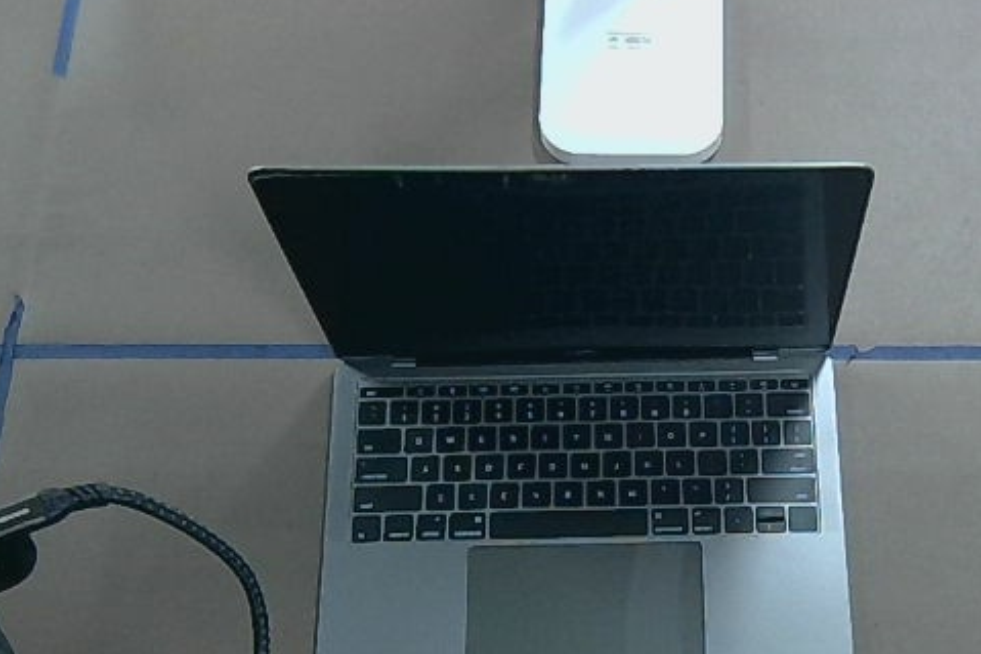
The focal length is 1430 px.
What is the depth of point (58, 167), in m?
0.942
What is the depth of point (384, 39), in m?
0.981
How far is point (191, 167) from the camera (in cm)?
94.0
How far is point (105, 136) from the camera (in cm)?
94.6
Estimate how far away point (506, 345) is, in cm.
89.2
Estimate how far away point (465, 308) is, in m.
0.894
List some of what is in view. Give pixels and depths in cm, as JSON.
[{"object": "white desk lamp", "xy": [631, 25], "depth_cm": 96.0}]
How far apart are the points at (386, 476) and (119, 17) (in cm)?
39.7
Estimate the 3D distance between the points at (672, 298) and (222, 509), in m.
0.303
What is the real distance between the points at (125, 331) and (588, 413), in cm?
29.8
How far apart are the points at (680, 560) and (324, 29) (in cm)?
45.7
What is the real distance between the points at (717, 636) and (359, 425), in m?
0.254
